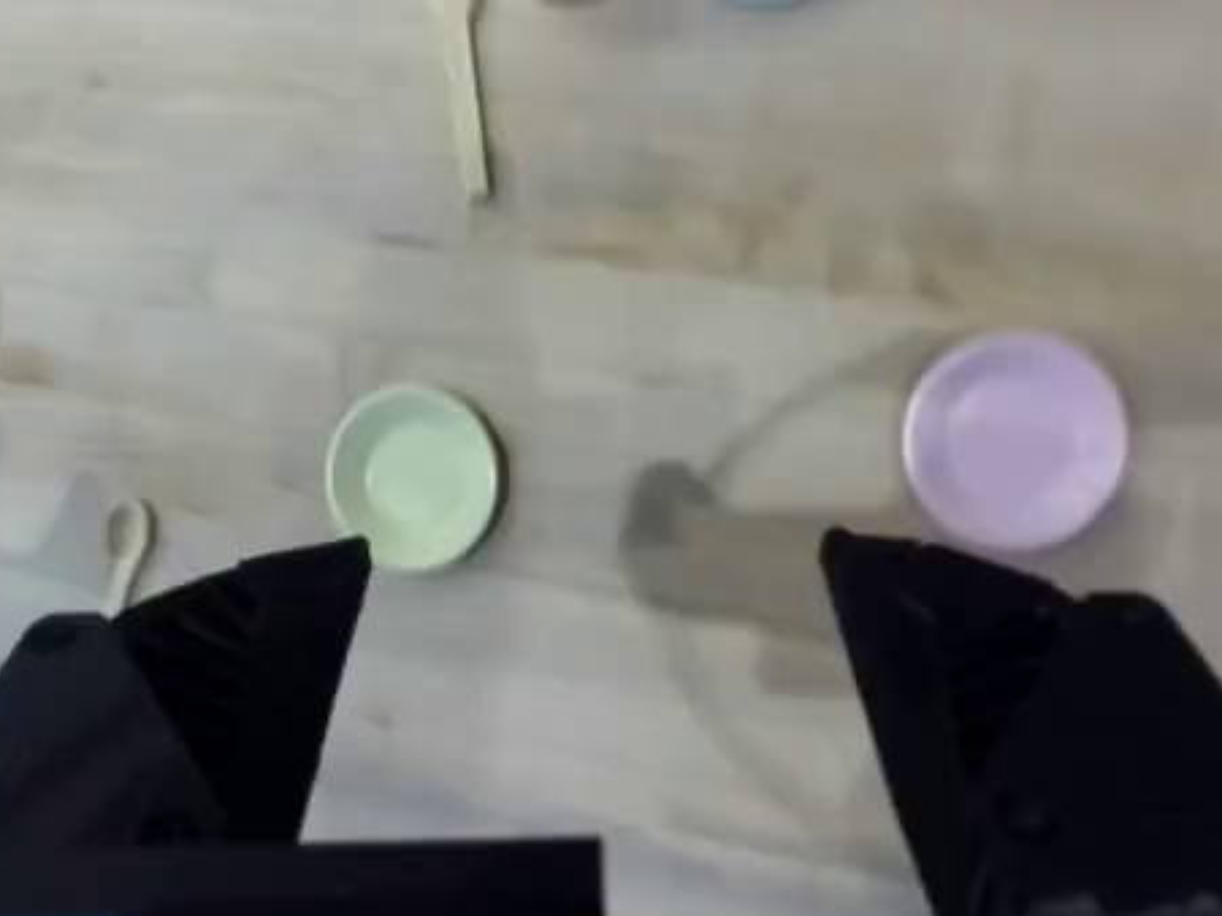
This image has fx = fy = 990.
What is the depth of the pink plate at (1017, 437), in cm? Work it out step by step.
Real span ≈ 8.3 cm
Edge pixels: (1016, 331), (1016, 551)
Span in pixels = 551 − 331 = 220 px
Depth = focal length × real span / span in pixels = 990 × 8.3 / 220 = 37.4 cm
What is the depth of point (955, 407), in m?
0.384
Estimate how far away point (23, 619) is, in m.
0.486
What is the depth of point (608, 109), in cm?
41.2
